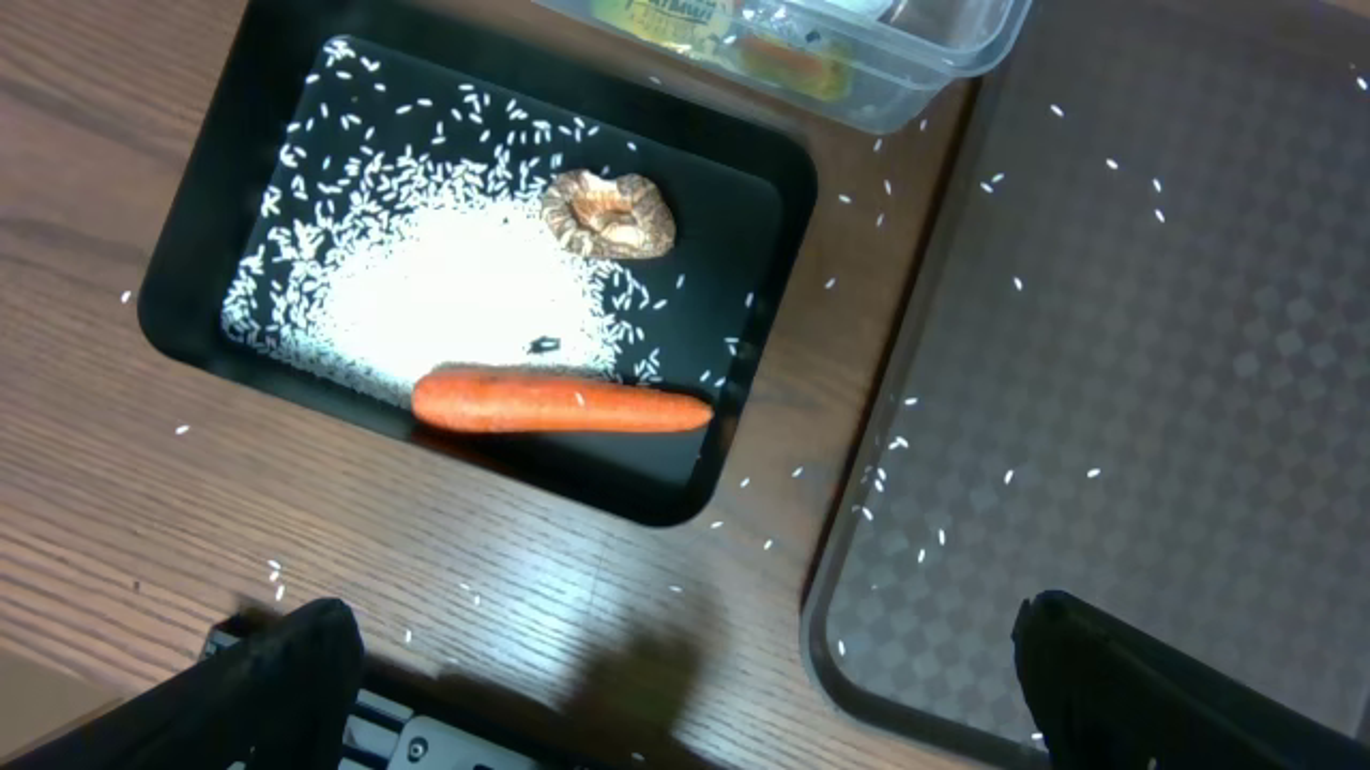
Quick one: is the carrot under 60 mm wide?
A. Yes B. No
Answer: A.
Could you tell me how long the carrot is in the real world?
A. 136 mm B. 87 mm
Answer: A.
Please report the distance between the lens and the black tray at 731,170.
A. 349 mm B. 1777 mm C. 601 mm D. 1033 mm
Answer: A.
